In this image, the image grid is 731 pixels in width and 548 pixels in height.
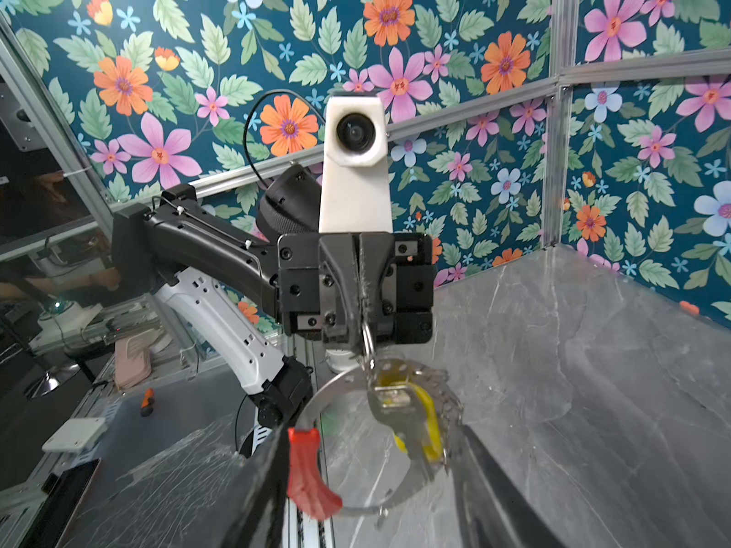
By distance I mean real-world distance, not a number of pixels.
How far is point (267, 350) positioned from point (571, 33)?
87.1cm

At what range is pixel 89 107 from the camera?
1.825 ft

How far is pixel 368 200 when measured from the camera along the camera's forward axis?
0.20 metres

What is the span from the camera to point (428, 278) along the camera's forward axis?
0.21 metres

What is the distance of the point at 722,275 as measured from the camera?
53.3cm

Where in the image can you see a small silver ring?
[367, 341]

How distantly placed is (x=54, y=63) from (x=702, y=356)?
117.5 cm

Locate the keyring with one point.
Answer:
(310, 469)

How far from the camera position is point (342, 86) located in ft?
2.09

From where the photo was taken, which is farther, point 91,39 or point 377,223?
point 91,39

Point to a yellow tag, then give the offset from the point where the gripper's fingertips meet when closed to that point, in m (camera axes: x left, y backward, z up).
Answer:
(433, 428), offset (-0.025, -0.019, -0.005)

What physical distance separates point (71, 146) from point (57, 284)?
369 mm

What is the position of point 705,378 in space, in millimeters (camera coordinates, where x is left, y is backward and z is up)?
(-520, -469, -150)

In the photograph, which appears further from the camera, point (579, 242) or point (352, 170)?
point (579, 242)

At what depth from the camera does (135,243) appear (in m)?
0.35

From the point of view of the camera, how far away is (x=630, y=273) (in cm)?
70.1

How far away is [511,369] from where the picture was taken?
56.4cm

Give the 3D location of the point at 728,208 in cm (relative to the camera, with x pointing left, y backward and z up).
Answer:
(-60.2, -49.8, 10.2)

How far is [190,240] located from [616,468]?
1.939 feet

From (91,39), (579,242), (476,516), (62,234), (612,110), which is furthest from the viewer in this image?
(579,242)
